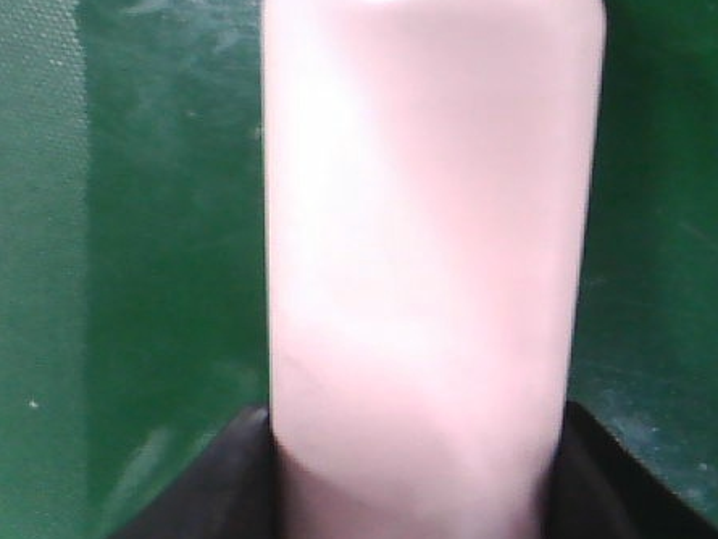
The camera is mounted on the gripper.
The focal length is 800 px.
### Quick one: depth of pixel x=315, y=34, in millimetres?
94

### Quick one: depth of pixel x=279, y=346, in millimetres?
107

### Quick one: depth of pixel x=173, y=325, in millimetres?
168

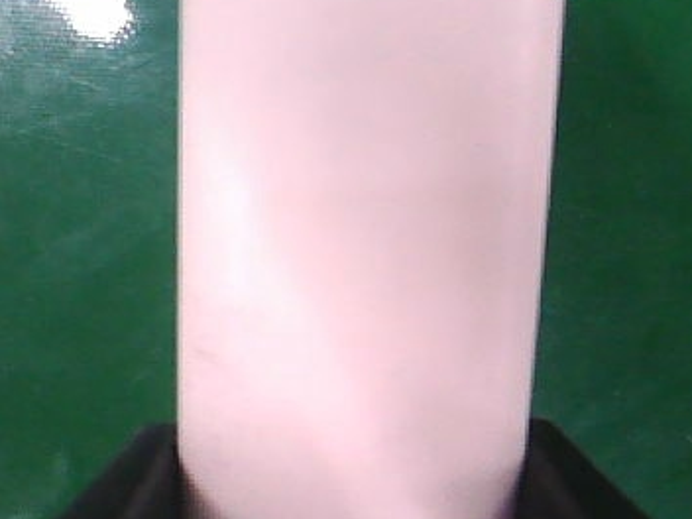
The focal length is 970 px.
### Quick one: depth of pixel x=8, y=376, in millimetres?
228

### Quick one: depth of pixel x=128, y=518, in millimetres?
93

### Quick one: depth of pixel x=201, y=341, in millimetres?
106

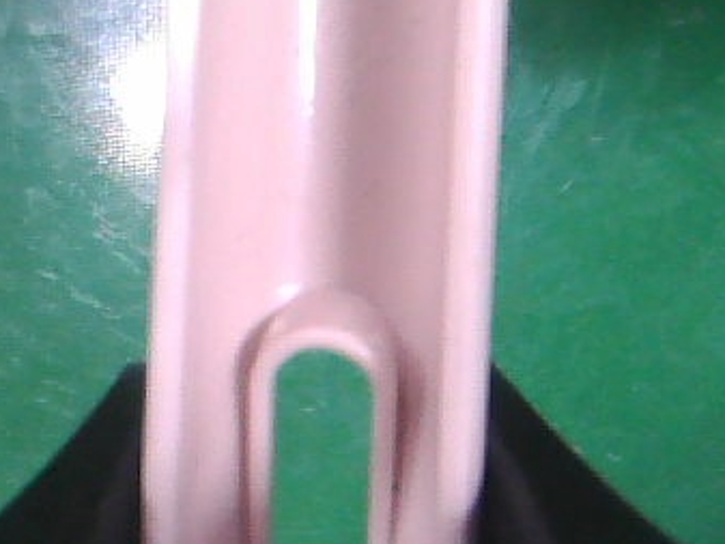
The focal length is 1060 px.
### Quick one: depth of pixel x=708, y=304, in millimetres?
212

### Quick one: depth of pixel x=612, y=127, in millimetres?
197

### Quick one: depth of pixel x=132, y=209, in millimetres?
219

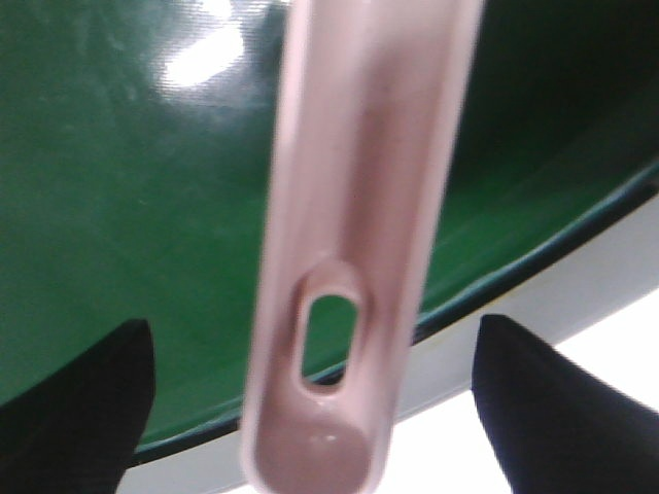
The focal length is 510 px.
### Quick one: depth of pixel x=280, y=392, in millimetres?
111

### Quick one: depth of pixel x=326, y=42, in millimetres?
116

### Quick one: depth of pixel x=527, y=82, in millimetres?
154

